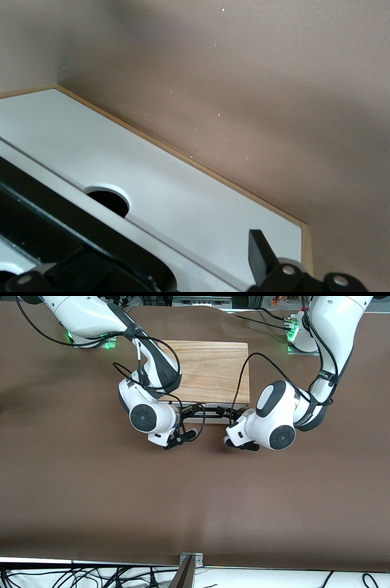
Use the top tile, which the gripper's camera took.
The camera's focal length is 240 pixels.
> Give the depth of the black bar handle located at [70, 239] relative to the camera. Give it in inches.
5.0 in
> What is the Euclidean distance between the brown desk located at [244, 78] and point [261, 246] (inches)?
5.7 in
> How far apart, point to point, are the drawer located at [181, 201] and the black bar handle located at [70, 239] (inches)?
3.7 in
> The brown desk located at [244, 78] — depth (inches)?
8.4 in
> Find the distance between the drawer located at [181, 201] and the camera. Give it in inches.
8.1 in
